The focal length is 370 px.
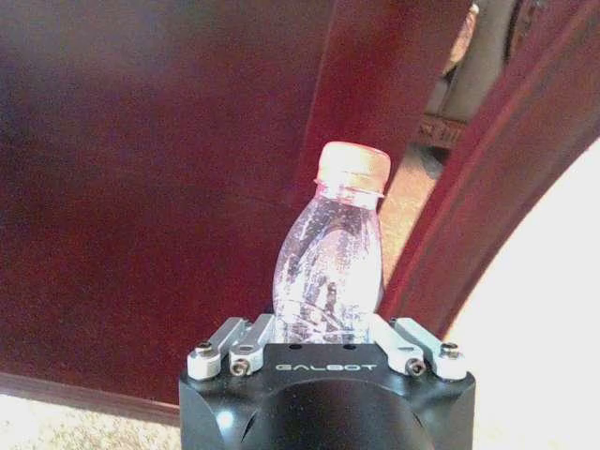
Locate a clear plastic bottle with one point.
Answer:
(330, 267)

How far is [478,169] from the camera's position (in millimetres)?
280
